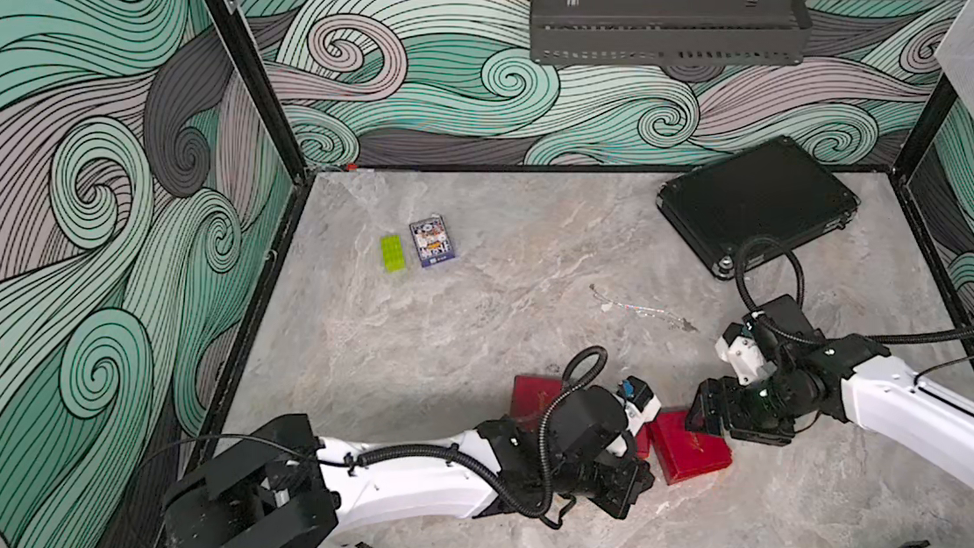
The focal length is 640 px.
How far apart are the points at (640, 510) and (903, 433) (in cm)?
39.5
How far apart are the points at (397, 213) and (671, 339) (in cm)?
54.6
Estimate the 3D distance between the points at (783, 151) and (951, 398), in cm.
71.9
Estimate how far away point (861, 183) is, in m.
1.217
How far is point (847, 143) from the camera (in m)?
1.243
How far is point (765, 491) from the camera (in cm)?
85.0
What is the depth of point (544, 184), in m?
1.220
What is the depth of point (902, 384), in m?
0.570
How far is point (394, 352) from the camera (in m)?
0.988
